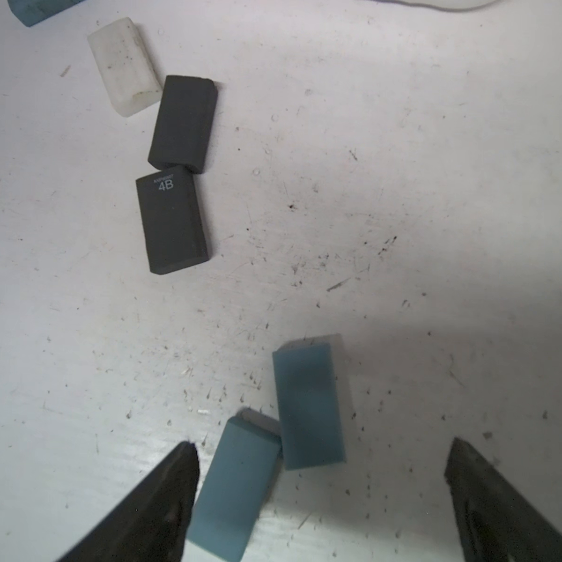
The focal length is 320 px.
Q1. I want to know the distance between the gripper fingertips and the white eraser at [123, 66]. Answer in centimetres.
A1. roughly 19.6 cm

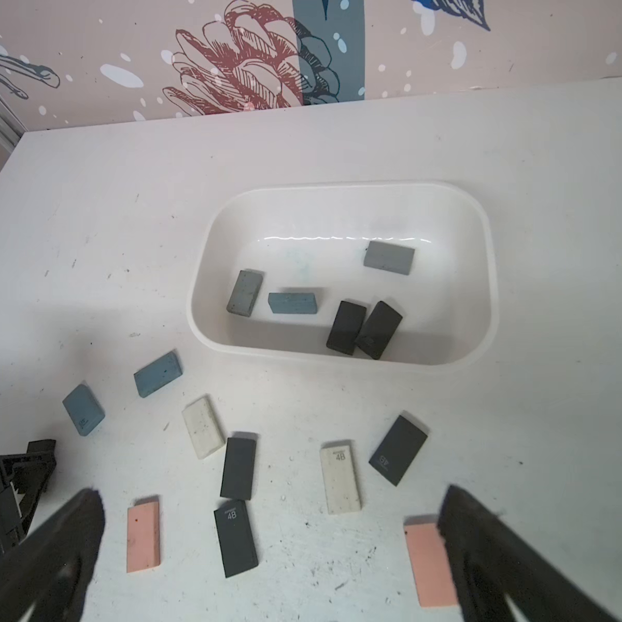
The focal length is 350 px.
Q2. I want to know the distance between the gripper fingertips and the storage box at [485, 257]. Answer in centimetres.
A2. roughly 25.7 cm

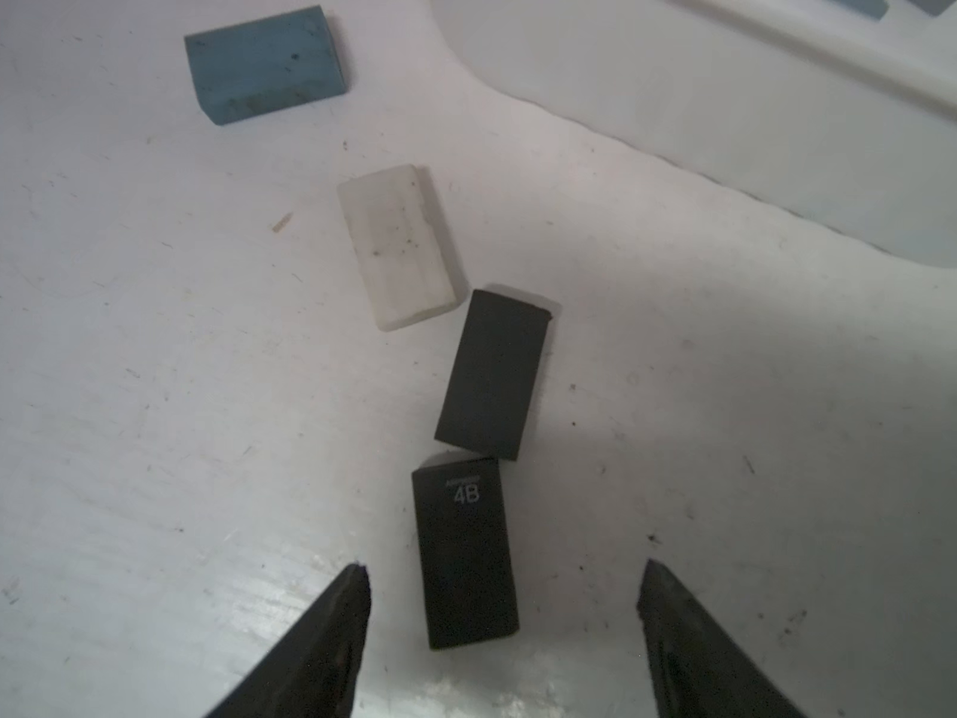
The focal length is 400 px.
Q3. I want to know the distance between the gripper fingertips and the plain black eraser at [494, 374]. Answer in centimetres.
A3. roughly 5.2 cm

